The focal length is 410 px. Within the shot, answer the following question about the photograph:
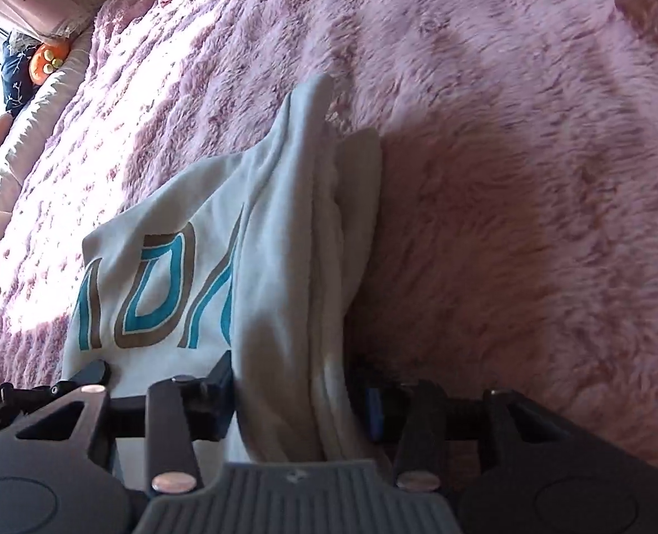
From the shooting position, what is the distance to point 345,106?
249 mm

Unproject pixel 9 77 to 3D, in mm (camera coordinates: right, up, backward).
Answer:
(-1367, 831, -1268)

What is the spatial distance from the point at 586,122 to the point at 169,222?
228 millimetres

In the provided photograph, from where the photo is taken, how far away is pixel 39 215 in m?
0.660

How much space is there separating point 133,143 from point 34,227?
0.376 meters

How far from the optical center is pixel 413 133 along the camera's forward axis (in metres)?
0.207

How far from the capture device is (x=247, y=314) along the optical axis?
131mm

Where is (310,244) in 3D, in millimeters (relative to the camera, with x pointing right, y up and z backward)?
(-6, 7, -139)

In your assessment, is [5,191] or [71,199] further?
[5,191]

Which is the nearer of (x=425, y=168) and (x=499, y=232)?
(x=499, y=232)

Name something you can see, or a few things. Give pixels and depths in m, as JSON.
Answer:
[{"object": "bed cover", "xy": [553, 113], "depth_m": 0.162}]

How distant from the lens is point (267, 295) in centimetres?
13.0

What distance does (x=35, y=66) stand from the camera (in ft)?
4.121

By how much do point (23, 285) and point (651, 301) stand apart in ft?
2.507

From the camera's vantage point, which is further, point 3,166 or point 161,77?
point 3,166

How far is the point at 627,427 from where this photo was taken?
10.1 centimetres

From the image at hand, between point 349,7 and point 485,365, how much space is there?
12.34 inches

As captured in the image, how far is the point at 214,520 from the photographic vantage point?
0.048 meters
